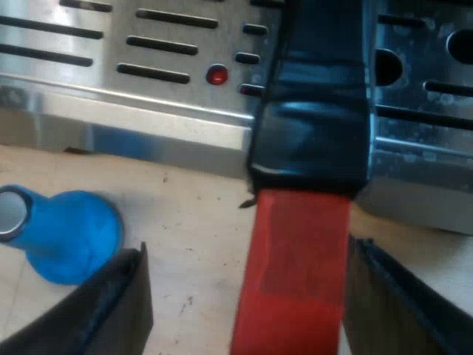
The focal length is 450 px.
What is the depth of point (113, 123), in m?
0.22
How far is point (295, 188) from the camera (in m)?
0.10
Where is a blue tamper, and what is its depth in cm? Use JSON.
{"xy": [66, 233], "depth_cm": 21.5}
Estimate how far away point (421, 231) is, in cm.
24.3
